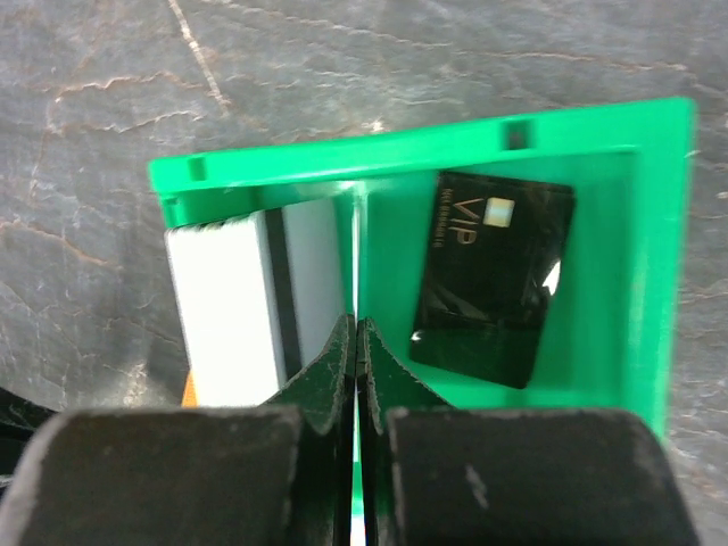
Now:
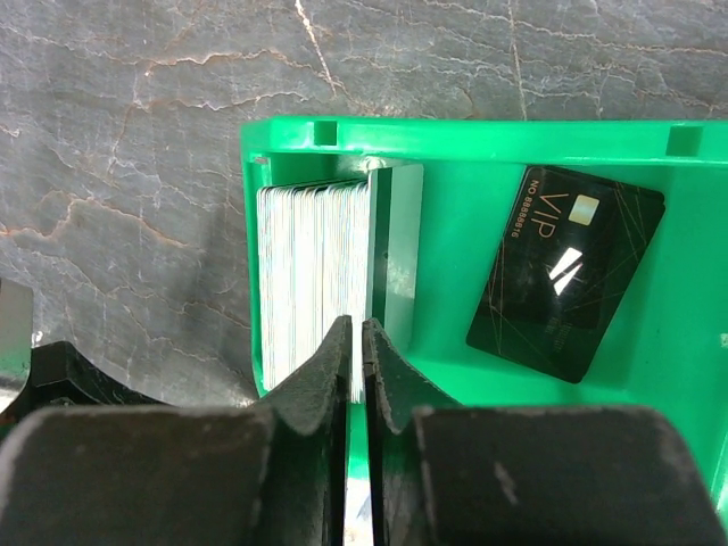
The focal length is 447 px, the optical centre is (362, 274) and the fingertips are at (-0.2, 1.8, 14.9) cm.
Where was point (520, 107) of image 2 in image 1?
[392, 115]
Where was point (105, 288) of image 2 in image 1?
[36, 307]
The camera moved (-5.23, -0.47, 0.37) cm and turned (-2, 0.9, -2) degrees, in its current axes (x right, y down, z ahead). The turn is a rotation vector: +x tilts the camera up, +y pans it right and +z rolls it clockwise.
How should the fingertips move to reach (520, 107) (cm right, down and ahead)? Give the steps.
Same point in image 1: (392, 115)
Lens distortion: small
Without the rotation = (392, 115) rotated by (2, -0.9, 2) degrees = (391, 98)
Shift in x = 391 - 520 = -129 px
Pixels from centre = 391 - 362 = 29 px
Depth = (focal length * move right - pixels from centre * move ahead) / shift = (447 * (-5.23) - 29 * 0.37) / (-129) = (-2337.81 - 10.73) / (-129) = -2348.54 / (-129) = 18.2 cm
Right of the camera = (x - centre x) * depth / focal length = (520 - 362) * 18.2 / 447 = 6.4 cm
Down from the camera = (y - centre y) * depth / focal length = (107 - 274) * 18.2 / 447 = -6.8 cm
From the fingertips = (right, down, depth) - fingertips = (6.4, -6.8, 18.2) - (-0.2, 1.8, 14.9) = (6.6, -8.6, 3.3) cm
Between the fingers? no
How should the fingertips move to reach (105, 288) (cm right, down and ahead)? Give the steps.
Same point in image 1: (36, 307)
Lens distortion: small
Without the rotation = (36, 307) rotated by (2, -0.9, 2) degrees = (25, 280)
Shift in x = 25 - 105 = -80 px
Pixels from centre = 25 - 362 = -337 px
Depth = (focal length * move right - pixels from centre * move ahead) / shift = (447 * (-5.23) - (-337) * 0.37) / (-80) = (-2337.81 - (-124.69)) / (-80) = -2213.12 / (-80) = 27.7 cm
Right of the camera = (x - centre x) * depth / focal length = (105 - 362) * 27.7 / 447 = -15.9 cm
Down from the camera = (y - centre y) * depth / focal length = (288 - 274) * 27.7 / 447 = 0.9 cm
From the fingertips = (right, down, depth) - fingertips = (-15.9, 0.9, 27.7) - (-0.2, 1.8, 14.9) = (-15.7, -0.9, 12.8) cm
Between the fingers? no
